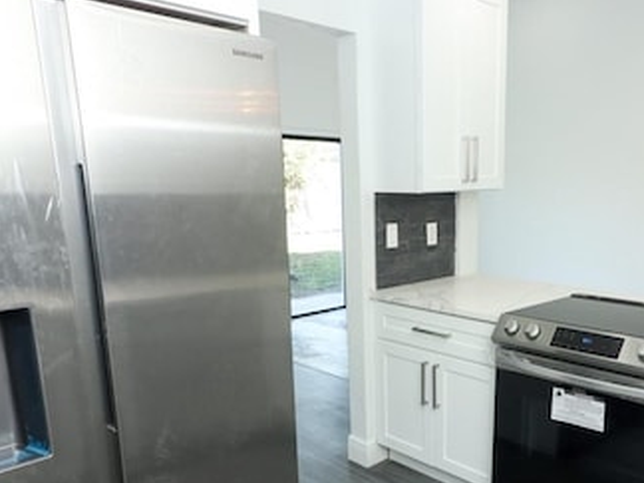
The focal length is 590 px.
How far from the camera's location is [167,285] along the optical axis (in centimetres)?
149

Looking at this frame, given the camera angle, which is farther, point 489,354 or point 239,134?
point 489,354

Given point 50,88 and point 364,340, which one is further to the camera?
point 364,340

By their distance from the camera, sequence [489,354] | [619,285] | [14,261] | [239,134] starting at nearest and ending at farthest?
1. [14,261]
2. [239,134]
3. [489,354]
4. [619,285]

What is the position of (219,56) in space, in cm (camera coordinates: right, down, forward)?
(-23, -44, 155)

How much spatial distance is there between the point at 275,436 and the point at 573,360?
1113 mm

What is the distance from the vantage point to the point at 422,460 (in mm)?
2810

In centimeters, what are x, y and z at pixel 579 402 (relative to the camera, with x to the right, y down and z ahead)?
(95, 59, 200)

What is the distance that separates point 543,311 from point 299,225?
175 inches

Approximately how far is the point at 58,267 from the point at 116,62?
1.49 feet

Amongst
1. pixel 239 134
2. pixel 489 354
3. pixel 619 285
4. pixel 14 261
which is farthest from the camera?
pixel 619 285

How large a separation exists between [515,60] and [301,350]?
10.0 ft

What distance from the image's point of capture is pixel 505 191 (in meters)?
4.99

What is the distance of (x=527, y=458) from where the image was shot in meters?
2.22

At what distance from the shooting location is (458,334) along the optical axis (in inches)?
100

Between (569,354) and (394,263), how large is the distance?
1.24 metres

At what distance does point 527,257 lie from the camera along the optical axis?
4811 millimetres

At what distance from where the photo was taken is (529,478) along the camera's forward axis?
87.0 inches

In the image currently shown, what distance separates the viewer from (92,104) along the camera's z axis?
1.38m

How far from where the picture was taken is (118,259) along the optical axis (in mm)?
1428

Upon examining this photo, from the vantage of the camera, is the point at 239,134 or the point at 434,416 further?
the point at 434,416

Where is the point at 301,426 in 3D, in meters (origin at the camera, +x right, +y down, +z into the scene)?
(-0.12, 1.17, 3.67)

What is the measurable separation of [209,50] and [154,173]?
0.33m
